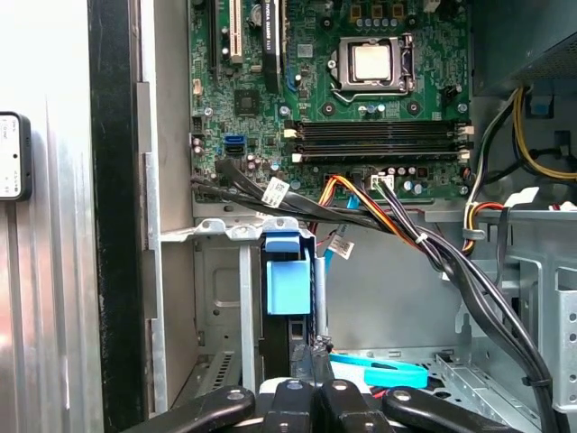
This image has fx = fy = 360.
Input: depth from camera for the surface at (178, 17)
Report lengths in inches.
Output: Depth: 11.2 in.
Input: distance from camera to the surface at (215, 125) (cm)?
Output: It's about 30.9 cm away.
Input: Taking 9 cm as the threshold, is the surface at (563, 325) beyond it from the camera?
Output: yes
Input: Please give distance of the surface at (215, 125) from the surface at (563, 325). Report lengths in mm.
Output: Somewhere around 275 mm.
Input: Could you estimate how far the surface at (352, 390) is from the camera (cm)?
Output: It's about 10.9 cm away.
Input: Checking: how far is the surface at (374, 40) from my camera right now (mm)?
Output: Roughly 307 mm.
